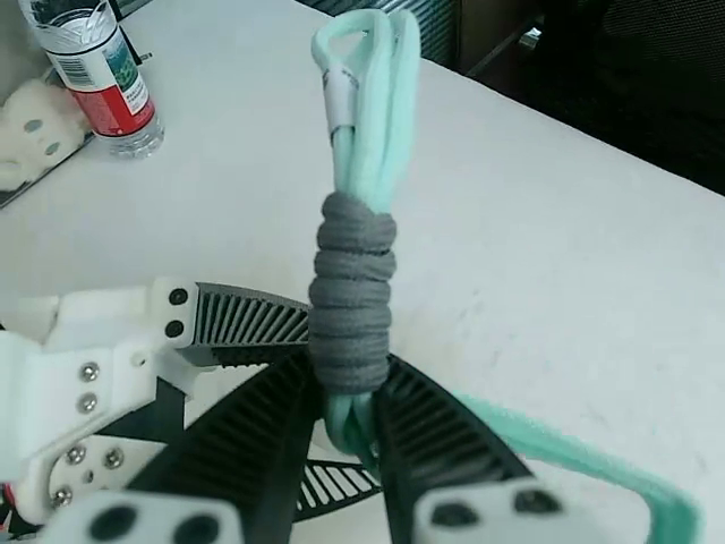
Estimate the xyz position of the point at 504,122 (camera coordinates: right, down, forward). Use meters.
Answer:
(0.139, -0.159, 0.544)

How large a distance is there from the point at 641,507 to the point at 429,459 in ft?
1.100

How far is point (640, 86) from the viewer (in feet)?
2.075

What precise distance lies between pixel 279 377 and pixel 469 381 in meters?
0.302

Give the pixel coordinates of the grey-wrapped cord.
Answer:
[355,283]

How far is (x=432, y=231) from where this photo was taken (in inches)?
18.54

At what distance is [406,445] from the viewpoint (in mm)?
94

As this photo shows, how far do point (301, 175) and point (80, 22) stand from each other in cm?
22.3

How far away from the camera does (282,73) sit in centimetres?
59.9

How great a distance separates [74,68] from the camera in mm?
452

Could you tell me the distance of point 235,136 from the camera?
0.545 m

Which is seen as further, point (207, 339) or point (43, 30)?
point (43, 30)

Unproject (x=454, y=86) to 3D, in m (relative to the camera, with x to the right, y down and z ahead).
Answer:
(0.091, -0.209, 0.576)

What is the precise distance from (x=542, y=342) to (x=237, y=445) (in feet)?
1.172

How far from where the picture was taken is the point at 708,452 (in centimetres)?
36.6

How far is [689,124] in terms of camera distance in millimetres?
623

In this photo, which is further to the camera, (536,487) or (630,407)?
(630,407)

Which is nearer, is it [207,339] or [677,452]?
[207,339]
